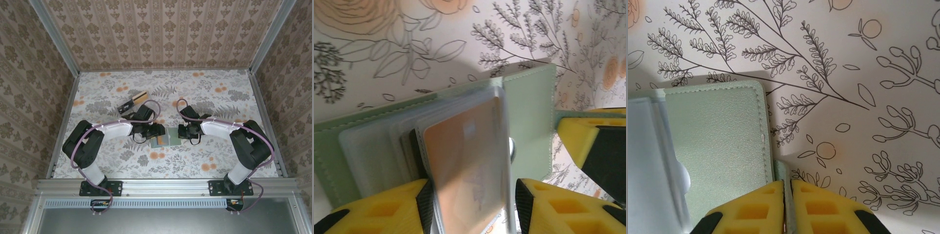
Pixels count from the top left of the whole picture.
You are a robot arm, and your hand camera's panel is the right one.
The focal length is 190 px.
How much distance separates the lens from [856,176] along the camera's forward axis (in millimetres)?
88

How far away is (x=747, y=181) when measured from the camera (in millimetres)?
102

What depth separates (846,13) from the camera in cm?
7.5

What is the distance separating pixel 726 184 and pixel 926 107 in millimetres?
102

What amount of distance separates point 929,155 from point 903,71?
1.42 inches

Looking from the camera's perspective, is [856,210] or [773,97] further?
[773,97]

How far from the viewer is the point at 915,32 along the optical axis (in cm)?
6.9

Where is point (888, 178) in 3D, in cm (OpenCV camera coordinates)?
(4.6, 2.8, 8.4)

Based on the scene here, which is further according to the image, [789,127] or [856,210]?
[789,127]

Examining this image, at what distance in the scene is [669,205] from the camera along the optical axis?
0.407 ft

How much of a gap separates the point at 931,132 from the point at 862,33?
48 mm

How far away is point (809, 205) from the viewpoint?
0.07 meters

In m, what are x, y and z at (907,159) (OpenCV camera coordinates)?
(0.052, 0.018, 0.080)

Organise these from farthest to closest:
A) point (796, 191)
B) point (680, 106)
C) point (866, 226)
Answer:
point (680, 106) > point (796, 191) > point (866, 226)

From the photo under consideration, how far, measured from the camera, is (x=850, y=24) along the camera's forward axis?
0.245 ft

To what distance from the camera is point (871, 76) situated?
0.08 m
